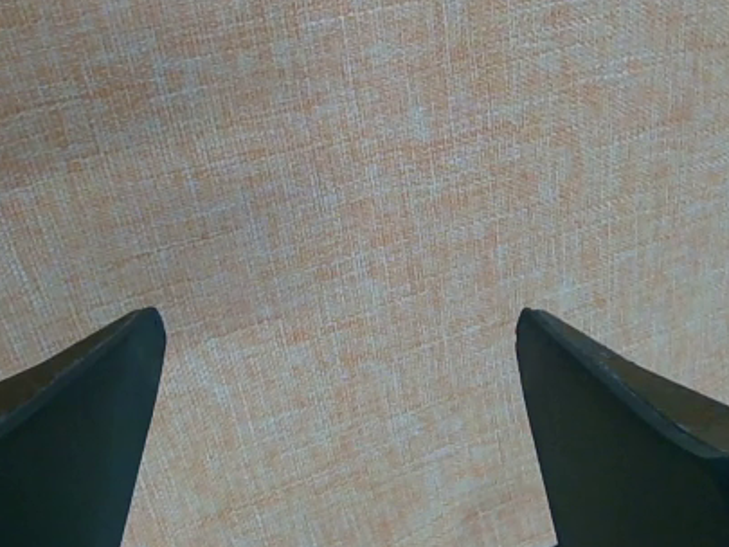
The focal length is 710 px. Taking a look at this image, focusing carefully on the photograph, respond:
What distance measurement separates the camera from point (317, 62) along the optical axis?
0.698ft

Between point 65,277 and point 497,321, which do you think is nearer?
point 65,277

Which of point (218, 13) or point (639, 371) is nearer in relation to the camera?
point (639, 371)

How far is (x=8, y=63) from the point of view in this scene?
17.8 cm

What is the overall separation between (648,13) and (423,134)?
0.096 metres

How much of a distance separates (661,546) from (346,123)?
165 millimetres

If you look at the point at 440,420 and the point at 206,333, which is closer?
the point at 206,333

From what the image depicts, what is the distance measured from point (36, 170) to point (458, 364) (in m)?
0.166

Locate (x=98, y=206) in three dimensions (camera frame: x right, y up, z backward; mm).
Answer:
(-78, 20, -202)

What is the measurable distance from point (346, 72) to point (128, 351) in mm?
124

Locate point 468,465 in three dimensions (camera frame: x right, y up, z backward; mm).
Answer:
(43, -79, -296)

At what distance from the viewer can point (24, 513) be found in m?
0.087

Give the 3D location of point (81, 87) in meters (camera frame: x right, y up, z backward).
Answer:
(-0.077, 0.051, -0.189)

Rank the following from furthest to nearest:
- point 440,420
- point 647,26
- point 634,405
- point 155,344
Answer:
point 440,420, point 647,26, point 155,344, point 634,405

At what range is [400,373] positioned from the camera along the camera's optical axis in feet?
0.879

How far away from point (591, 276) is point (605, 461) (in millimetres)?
195

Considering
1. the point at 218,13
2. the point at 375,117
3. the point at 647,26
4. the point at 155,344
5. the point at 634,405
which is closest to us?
the point at 634,405

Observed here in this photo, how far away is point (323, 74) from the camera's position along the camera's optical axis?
21.5 centimetres

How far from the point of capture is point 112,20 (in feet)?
0.607

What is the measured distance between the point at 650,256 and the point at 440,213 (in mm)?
104

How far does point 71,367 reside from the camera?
10.6cm

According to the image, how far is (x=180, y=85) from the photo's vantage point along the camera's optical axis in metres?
0.199

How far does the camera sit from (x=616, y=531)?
0.099 metres
